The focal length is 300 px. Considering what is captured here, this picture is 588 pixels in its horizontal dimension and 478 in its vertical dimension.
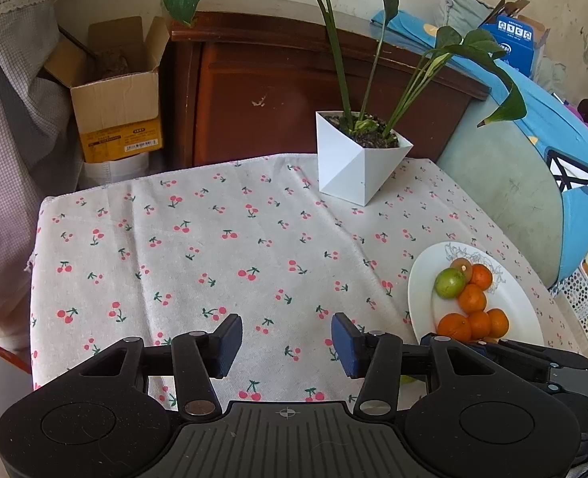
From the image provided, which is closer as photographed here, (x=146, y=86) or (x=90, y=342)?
(x=90, y=342)

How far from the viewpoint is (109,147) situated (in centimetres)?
37.0

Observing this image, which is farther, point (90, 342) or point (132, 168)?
point (132, 168)

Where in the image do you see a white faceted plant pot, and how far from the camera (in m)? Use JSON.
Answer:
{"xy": [351, 164], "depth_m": 0.292}

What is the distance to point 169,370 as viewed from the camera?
8.6 cm

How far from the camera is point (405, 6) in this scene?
1.894ft

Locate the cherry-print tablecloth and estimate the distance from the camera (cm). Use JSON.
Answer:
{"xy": [207, 252], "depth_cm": 24.5}

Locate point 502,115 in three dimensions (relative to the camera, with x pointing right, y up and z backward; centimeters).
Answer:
(12.5, 7.5, -13.6)

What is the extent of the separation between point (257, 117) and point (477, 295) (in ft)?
0.95

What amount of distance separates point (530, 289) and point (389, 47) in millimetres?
358

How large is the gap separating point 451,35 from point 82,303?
0.48 metres

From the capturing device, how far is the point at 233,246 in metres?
0.26

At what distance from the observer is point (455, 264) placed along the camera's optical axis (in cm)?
27.4

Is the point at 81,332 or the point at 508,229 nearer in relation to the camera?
the point at 81,332

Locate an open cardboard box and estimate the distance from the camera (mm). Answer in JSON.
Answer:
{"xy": [115, 91], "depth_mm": 302}

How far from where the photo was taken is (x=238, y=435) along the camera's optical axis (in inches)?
1.91

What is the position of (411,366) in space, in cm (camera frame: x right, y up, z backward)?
(3.9, -4.2, -8.8)

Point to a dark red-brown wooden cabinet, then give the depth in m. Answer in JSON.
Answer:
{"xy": [308, 91], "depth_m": 0.301}

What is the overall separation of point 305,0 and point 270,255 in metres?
0.62

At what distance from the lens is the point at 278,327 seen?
8.50 inches

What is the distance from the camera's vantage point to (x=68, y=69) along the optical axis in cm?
29.4
